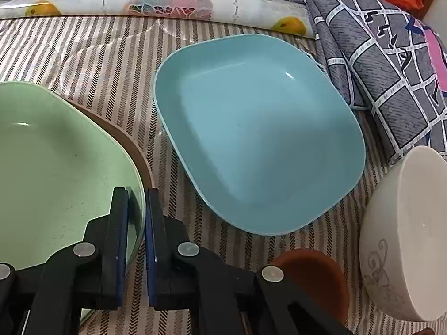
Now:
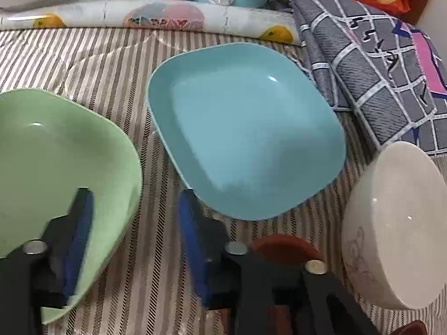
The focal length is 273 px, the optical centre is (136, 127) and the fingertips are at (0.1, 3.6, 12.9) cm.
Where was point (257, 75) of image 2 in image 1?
[271, 70]
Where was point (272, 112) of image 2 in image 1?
[288, 110]
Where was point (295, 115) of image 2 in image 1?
[312, 114]
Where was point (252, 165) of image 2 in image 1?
[269, 169]
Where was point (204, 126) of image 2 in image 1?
[217, 125]
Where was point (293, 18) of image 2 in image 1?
[306, 9]
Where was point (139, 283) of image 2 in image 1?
[147, 303]
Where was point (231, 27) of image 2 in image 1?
[241, 17]
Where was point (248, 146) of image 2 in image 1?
[264, 147]
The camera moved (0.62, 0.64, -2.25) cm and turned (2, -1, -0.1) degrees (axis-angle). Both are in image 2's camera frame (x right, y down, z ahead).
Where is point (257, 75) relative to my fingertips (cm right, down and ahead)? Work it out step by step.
Same point in image 1: (271, 70)
Lens distortion: too large to triangulate
Estimated depth ≈ 22.1 cm
Right of the camera ≈ 10.7 cm
Down from the camera ≈ -4.6 cm
Offset = (right, down, depth) − fingertips = (10.7, -4.6, 22.1) − (0.1, 3.6, 12.9) = (10.6, -8.2, 9.2) cm
Would closing now pinch that exact spot? no
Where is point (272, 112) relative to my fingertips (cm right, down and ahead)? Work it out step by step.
Same point in image 1: (288, 110)
Lens distortion: too large to triangulate
Estimated depth ≈ 20.4 cm
Right of the camera ≈ 11.2 cm
Down from the camera ≈ -1.2 cm
Offset = (right, down, depth) − fingertips = (11.2, -1.2, 20.4) − (0.1, 3.6, 12.9) = (11.1, -4.8, 7.5) cm
Would closing now pinch that exact spot? no
